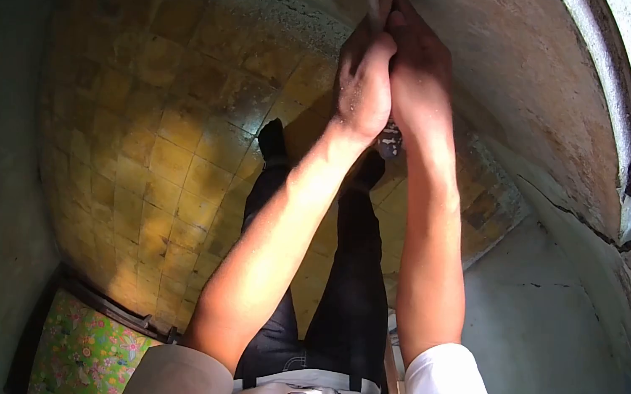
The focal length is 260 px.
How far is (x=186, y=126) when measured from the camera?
0.933 m

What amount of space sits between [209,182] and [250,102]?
40.8cm

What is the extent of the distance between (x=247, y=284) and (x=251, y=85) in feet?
2.650

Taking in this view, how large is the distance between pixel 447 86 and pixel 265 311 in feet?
0.919

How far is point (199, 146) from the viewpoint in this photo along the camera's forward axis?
0.987 m

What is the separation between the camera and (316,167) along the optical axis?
22.1 cm

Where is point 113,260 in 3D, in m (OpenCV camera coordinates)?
(-1.476, 0.441, 1.420)

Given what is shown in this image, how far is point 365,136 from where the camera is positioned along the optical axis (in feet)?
0.679

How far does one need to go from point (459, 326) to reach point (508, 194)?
1.195m

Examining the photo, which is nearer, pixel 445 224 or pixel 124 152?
pixel 445 224

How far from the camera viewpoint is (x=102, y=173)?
3.392ft

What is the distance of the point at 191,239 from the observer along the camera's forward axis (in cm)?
124.5

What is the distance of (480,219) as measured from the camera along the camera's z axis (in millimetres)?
1178

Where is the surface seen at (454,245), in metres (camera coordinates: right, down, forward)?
(0.131, 0.044, 0.216)

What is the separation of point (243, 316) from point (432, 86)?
269 millimetres

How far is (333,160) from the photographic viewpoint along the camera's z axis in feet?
0.720

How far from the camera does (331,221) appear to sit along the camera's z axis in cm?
127.0

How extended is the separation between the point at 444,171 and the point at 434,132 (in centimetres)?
3.3

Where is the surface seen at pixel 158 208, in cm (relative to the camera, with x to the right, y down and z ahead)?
(-79.9, 4.7, 114.6)
